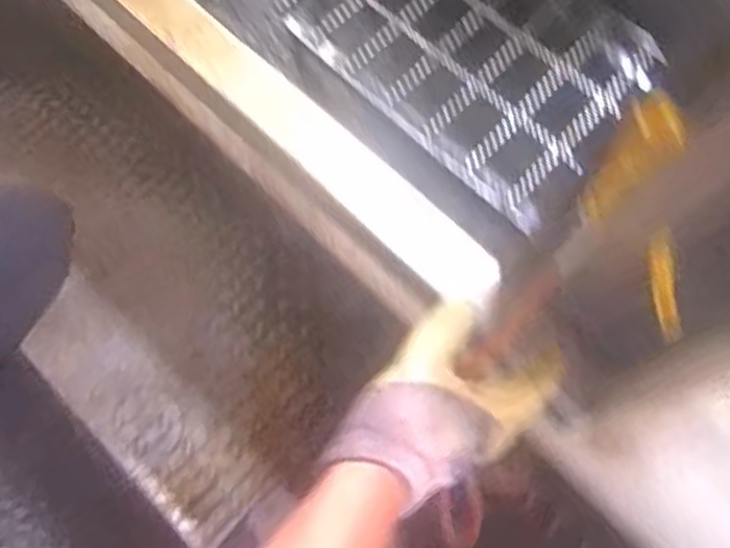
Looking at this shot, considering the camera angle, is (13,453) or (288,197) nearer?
(288,197)

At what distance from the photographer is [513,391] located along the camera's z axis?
57.8 cm

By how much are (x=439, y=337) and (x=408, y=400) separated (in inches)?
2.15

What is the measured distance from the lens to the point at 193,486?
119.8cm

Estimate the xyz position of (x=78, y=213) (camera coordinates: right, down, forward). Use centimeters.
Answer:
(-44.9, -9.7, 127.7)

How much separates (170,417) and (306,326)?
0.765 ft

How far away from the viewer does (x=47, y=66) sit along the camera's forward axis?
4.327 ft

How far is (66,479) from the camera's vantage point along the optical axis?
1.419 meters

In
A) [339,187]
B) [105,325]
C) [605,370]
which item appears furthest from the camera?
[105,325]

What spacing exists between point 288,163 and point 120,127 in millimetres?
454

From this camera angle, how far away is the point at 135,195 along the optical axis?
1294 mm

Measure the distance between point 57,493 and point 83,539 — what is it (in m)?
0.085

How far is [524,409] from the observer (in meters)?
0.587

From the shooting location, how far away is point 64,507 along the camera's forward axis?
1.416m

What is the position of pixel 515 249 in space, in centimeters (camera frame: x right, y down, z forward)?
(17.9, -3.1, 97.4)

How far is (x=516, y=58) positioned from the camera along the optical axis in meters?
1.040

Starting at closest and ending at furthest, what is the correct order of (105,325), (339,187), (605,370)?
(605,370)
(339,187)
(105,325)

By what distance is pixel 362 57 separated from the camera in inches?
41.61

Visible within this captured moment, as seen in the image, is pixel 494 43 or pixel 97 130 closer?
pixel 494 43

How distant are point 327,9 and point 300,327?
466 mm

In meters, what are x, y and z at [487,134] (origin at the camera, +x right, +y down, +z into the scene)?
(0.155, -0.178, 1.017)

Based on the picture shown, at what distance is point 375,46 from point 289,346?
1.504ft

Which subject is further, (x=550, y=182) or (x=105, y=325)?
(x=105, y=325)
